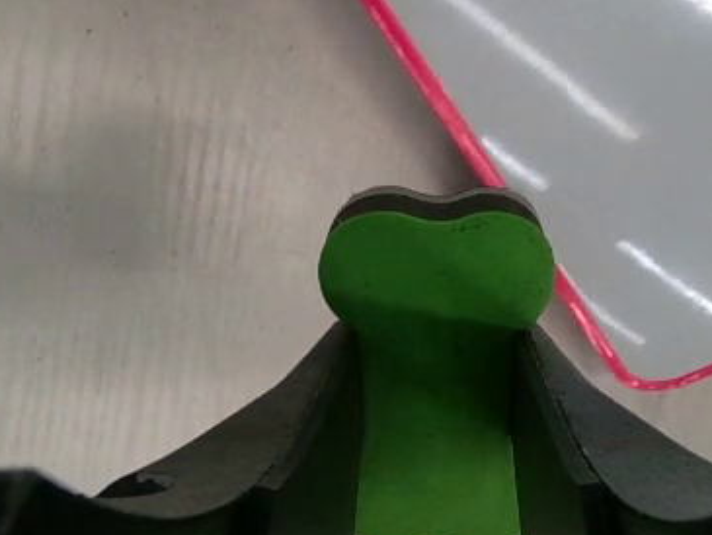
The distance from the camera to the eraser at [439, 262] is 5 inches.
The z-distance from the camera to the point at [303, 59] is 9 inches.
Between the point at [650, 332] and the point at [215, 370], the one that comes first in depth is the point at [215, 370].
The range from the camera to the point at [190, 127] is 8 inches.
